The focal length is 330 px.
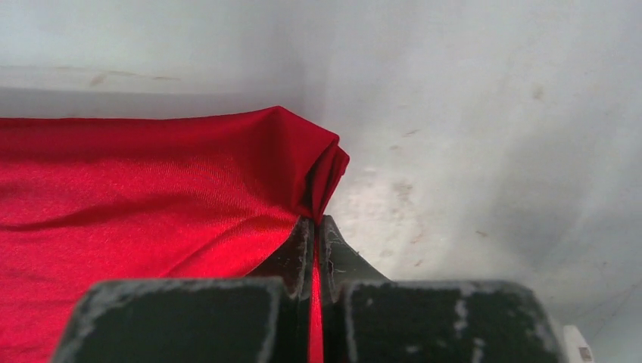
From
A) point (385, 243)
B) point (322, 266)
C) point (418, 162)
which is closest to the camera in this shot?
point (322, 266)

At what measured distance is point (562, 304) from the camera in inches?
8.44

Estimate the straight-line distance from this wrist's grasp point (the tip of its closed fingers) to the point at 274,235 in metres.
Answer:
0.024

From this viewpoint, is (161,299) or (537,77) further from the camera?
(537,77)

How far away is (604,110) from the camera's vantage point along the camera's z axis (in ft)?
0.472

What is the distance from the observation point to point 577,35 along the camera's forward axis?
12.7cm

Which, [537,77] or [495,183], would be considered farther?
[495,183]

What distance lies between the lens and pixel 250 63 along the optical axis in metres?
0.125

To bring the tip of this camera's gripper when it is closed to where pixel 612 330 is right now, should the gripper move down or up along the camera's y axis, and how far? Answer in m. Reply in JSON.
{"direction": "down", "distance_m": 0.089}

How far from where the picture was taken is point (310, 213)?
0.491 ft

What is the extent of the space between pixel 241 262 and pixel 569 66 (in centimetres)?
17.0

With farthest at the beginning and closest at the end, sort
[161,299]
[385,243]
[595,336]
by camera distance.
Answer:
[595,336] → [385,243] → [161,299]

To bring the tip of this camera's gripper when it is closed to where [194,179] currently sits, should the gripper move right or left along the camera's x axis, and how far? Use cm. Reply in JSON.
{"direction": "left", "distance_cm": 5.4}

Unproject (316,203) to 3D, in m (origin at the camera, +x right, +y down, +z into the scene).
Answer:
(-0.003, 0.009, 0.147)

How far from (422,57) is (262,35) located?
6.2cm

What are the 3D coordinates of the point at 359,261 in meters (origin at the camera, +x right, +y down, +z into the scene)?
(0.010, 0.022, 0.090)

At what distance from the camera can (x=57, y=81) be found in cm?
12.4

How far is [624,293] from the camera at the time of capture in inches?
8.35

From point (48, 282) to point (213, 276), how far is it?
3.12 inches

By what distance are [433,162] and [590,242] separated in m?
0.117

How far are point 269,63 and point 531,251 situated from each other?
0.177 meters

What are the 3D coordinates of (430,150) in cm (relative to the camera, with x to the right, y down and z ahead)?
(4.9, -1.5, 14.9)

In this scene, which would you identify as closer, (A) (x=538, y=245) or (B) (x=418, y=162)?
(B) (x=418, y=162)

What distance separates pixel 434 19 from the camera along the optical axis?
0.121 metres

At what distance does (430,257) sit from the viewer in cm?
18.5

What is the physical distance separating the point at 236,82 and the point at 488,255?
164mm

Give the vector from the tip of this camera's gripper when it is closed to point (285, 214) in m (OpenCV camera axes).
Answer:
(-0.016, -0.003, 0.002)
